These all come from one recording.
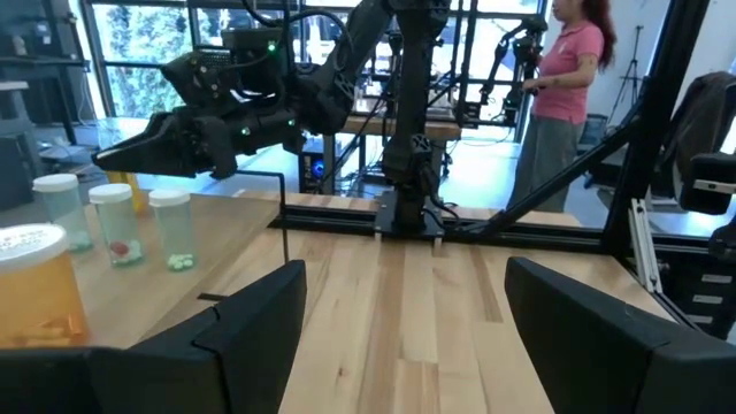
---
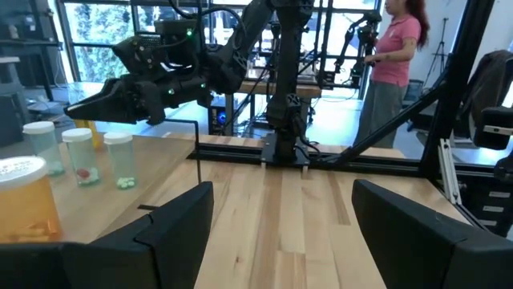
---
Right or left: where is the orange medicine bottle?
left
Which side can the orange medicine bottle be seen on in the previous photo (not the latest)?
left
